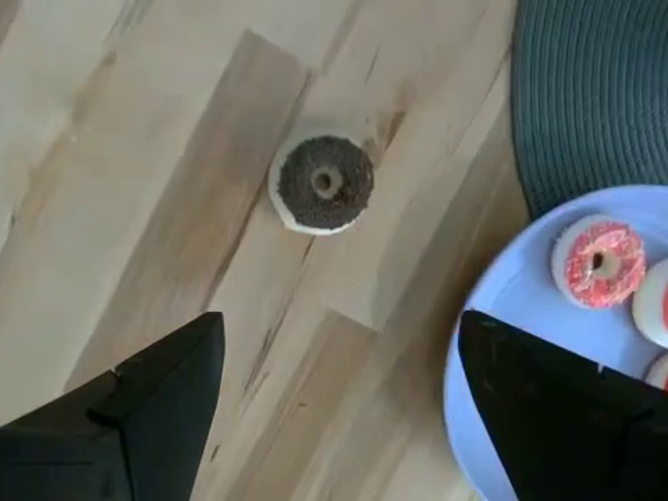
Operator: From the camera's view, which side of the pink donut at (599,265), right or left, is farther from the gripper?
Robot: right
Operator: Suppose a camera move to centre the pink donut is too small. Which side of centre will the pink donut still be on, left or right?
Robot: right
